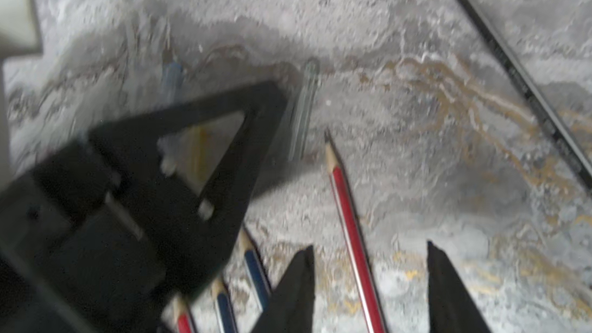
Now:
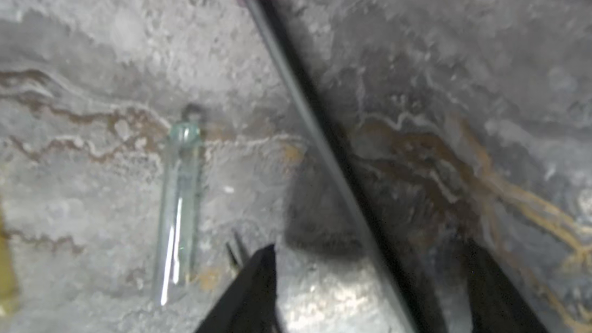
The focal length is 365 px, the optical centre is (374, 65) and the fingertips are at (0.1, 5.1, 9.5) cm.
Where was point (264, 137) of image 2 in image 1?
[349, 71]
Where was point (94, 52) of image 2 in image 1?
[268, 33]
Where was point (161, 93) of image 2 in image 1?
[298, 51]
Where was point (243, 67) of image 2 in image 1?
[342, 35]
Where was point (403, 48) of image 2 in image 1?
[425, 18]
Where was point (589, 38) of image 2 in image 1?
[526, 4]
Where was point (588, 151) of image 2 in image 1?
[530, 67]
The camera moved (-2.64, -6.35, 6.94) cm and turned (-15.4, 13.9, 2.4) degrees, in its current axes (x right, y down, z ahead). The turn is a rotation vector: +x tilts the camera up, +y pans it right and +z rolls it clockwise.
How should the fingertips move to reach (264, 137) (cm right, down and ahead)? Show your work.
Same point in image 1: (349, 71)
Lens distortion: small
With the camera's turn undone = (349, 71) rotated by (15.4, -13.9, -2.4) degrees = (252, -29)
Shift in y = -29 - 137 = -166 px
Pixels from centre = -29 - 65 = -94 px
Depth = (focal length * move down - pixels from centre * move ahead) / shift = (365 * (-6.35) - (-94) * 6.94) / (-166) = (-2317.75 - (-652.36)) / (-166) = -1665.39 / (-166) = 10.0 cm
Right of the camera = (x - centre x) * depth / focal length = (264 - 374) * 10.0 / 365 = -3.0 cm
Down from the camera = (y - centre y) * depth / focal length = (137 - 65) * 10.0 / 365 = 2.0 cm
Offset = (right, down, depth) - fingertips = (-3.0, 2.0, 10.0) - (0.1, 5.1, 9.5) = (-3.1, -3.1, 0.5) cm
Between the fingers? no
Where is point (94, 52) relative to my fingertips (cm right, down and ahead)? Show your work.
Same point in image 1: (268, 33)
Lens distortion: small
With the camera's turn undone = (268, 33) rotated by (15.4, -13.9, -2.4) degrees = (147, -74)
Shift in y = -74 - 52 = -126 px
Pixels from centre = -74 - 65 = -139 px
Depth = (focal length * move down - pixels from centre * move ahead) / shift = (365 * (-6.35) - (-139) * 6.94) / (-126) = (-2317.75 - (-964.66)) / (-126) = -1353.09 / (-126) = 10.7 cm
Right of the camera = (x - centre x) * depth / focal length = (94 - 374) * 10.7 / 365 = -8.2 cm
Down from the camera = (y - centre y) * depth / focal length = (52 - 65) * 10.7 / 365 = -0.4 cm
Offset = (right, down, depth) - fingertips = (-8.2, -0.4, 10.7) - (0.1, 5.1, 9.5) = (-8.3, -5.5, 1.2) cm
Between the fingers? no
